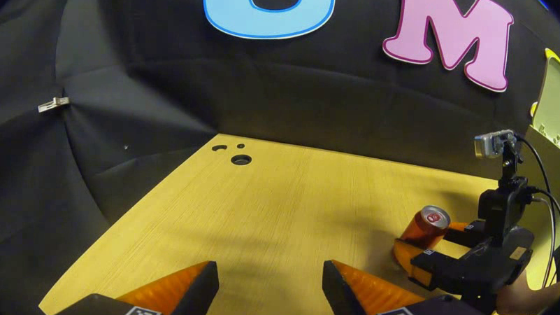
Which object has the greater depth, the surface at (148, 244) or the surface at (215, 59)?
Answer:
Measured from the camera, the farther of the surface at (148, 244) and the surface at (215, 59) is the surface at (215, 59).
How far back from the lens is the surface at (261, 180)? Round it.
Answer:
The z-distance from the camera to the surface at (261, 180) is 20 inches.
What's the depth of the surface at (199, 24) in this frame? Round it.
Answer:
The camera sees the surface at (199, 24) at a depth of 16 inches.
I need to know which of the surface at (134, 177) and the surface at (124, 313) is farther from the camera.
Answer:
In terms of distance to the camera, between the surface at (134, 177) and the surface at (124, 313) the larger belongs to the surface at (134, 177).
Is the surface at (266, 173) less than 10 inches from the camera? Write 1 for yes and 0 for no.
Answer:
0
How much distance lies between the surface at (261, 180) and the surface at (124, 313), point to point? Round it.
Answer:
distance from the surface at (261, 180) to the surface at (124, 313) is roughly 18 inches
